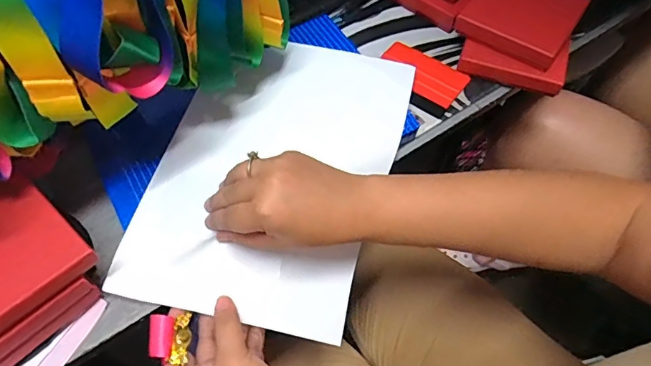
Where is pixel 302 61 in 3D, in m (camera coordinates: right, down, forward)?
(-0.024, -0.127, 0.486)

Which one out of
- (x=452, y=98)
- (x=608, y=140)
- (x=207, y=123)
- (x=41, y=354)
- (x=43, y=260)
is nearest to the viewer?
(x=43, y=260)

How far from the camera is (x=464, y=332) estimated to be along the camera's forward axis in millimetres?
518

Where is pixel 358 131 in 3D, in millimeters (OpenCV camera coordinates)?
(33, -52, 471)

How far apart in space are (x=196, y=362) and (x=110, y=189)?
0.566 feet

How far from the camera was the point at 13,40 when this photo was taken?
280 mm

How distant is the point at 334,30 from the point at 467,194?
254 millimetres

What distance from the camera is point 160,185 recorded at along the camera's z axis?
1.361 ft

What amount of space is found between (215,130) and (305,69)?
115mm

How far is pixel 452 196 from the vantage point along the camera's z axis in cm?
36.3

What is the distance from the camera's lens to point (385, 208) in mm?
362

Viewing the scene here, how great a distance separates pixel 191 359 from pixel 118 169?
183 millimetres

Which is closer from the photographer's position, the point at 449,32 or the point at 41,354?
the point at 41,354

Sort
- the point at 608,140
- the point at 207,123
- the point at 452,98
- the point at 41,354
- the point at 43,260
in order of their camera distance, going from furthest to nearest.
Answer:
the point at 608,140, the point at 452,98, the point at 207,123, the point at 41,354, the point at 43,260

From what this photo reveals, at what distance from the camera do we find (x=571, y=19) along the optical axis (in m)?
0.498

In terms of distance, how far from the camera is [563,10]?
50.4 centimetres

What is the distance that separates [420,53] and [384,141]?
0.132 metres

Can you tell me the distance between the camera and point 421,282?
54.7 centimetres

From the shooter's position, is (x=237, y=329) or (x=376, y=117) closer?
(x=237, y=329)

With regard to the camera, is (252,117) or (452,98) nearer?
(252,117)

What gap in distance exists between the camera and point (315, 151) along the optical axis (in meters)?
0.456

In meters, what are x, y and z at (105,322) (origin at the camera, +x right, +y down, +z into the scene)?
(-0.180, 0.114, 0.379)

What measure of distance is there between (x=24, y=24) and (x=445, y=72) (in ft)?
1.309
